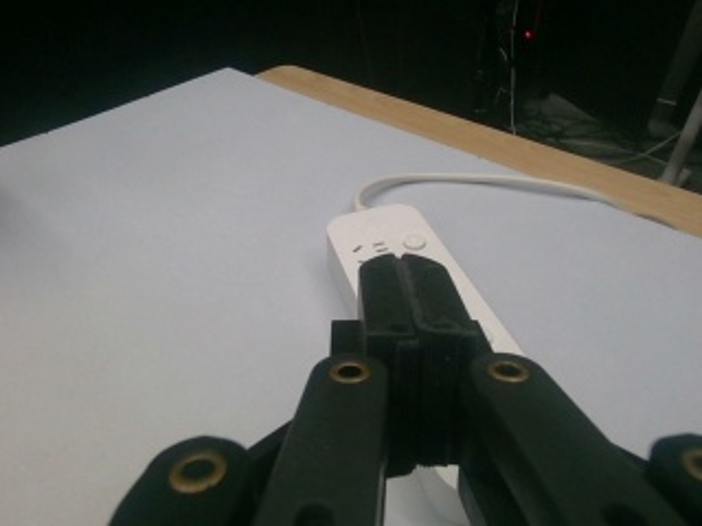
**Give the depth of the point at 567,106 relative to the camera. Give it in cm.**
205.0 cm from the camera.

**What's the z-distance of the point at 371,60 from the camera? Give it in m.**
Maybe 1.663 m.

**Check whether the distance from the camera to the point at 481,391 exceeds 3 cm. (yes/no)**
yes

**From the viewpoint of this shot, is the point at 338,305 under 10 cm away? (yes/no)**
no

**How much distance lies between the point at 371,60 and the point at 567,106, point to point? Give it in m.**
It's about 0.940 m.

